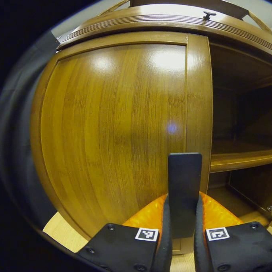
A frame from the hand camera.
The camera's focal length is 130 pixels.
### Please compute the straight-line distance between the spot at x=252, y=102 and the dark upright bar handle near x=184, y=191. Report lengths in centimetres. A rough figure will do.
around 45 centimetres

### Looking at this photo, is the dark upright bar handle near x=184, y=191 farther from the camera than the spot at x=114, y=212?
no

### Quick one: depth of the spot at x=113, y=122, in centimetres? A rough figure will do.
around 15 centimetres

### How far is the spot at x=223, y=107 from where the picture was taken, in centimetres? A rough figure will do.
around 41 centimetres

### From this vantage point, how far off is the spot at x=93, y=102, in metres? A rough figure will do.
around 0.15 metres

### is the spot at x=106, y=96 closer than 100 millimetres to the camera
no

